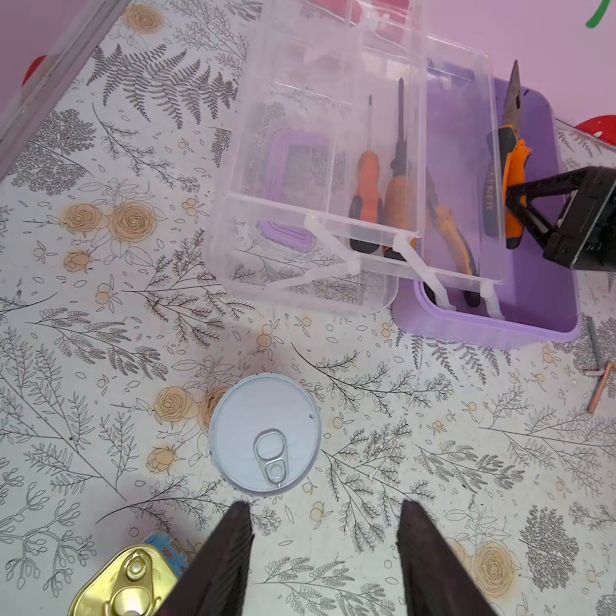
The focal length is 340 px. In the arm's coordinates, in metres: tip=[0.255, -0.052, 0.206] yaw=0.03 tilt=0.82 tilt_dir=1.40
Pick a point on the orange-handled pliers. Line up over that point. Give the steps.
Orange-handled pliers: pixel (512, 176)
Spot straight below the gripper: (277, 482)
Gap right in the picture ≈ 0.210 m
Gap up in the picture ≈ 0.246 m
Picture right, in the arm's axes = (cos(yaw), sin(yaw)) = (cos(0.03), sin(0.03)) = (1.000, 0.030)
Picture up, in the arm's axes = (-sin(yaw), cos(yaw)) = (-0.030, 1.000)
Move = gap right × picture right + gap up × picture up = 0.210 × (1.000, 0.030) + 0.246 × (-0.030, 1.000) = (0.203, 0.252) m
New position = tip + move = (0.255, -0.052) + (0.203, 0.252) = (0.458, 0.200) m
Length of the move = √(0.203² + 0.252²) = 0.324 m
Lined up already (within 0.02 m)? 0.324 ≥ 0.02, so no
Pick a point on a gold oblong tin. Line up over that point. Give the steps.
Gold oblong tin: pixel (126, 581)
Spot straight below the gripper: (277, 482)
Gap right in the picture ≈ -0.086 m
Gap up in the picture ≈ -0.049 m
Picture right, in the arm's axes = (cos(yaw), sin(yaw)) = (cos(0.03), sin(0.03)) = (1.000, 0.030)
Picture up, in the arm's axes = (-sin(yaw), cos(yaw)) = (-0.030, 1.000)
Move = gap right × picture right + gap up × picture up = -0.086 × (1.000, 0.030) + (-0.049) × (-0.030, 1.000) = (-0.085, -0.052) m
New position = tip + move = (0.255, -0.052) + (-0.085, -0.052) = (0.170, -0.104) m
Length of the move = √((-0.085)² + (-0.052)²) = 0.100 m
Lined up already (within 0.02 m)? 0.100 ≥ 0.02, so no
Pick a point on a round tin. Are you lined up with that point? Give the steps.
Round tin: pixel (265, 431)
Spot straight below the gripper: (277, 482)
Gap right in the picture ≈ -0.009 m
Gap up in the picture ≈ 0.029 m
Picture right, in the arm's axes = (cos(yaw), sin(yaw)) = (cos(0.03), sin(0.03)) = (1.000, 0.030)
Picture up, in the arm's axes = (-sin(yaw), cos(yaw)) = (-0.030, 1.000)
Move = gap right × picture right + gap up × picture up = -0.009 × (1.000, 0.030) + 0.029 × (-0.030, 1.000) = (-0.010, 0.029) m
New position = tip + move = (0.255, -0.052) + (-0.010, 0.029) = (0.245, -0.023) m
Length of the move = √((-0.010)² + 0.029²) = 0.031 m
Lined up (within 0.02 m)? 0.031 ≥ 0.02, so no
